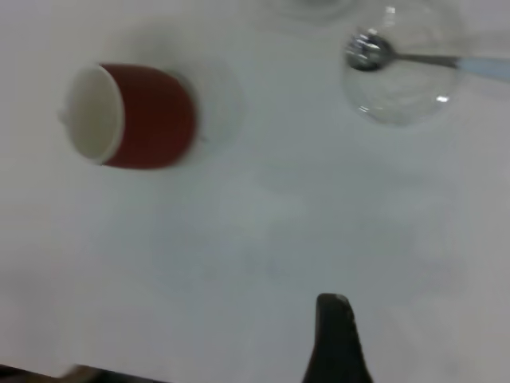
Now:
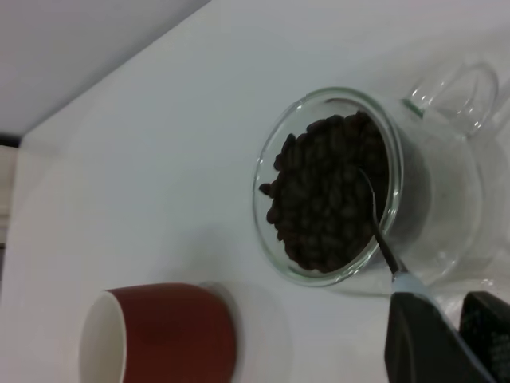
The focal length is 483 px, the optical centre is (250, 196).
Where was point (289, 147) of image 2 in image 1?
out of view
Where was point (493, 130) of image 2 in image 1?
out of view
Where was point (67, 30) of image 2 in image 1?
out of view
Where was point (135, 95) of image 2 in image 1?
out of view
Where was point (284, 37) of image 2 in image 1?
out of view
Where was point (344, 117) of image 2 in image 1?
out of view
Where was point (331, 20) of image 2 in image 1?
out of view
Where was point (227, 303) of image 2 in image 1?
[182, 81]
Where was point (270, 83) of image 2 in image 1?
out of view
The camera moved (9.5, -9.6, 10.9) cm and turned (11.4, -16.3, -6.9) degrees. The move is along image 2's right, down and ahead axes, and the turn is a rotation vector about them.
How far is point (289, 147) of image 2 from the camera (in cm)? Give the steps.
In image 1: out of view, so can't triangulate
Depth by eye ≈ 23.2 cm
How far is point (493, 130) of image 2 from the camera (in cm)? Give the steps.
In image 1: out of view, so can't triangulate
Depth by eye ≈ 23.4 cm
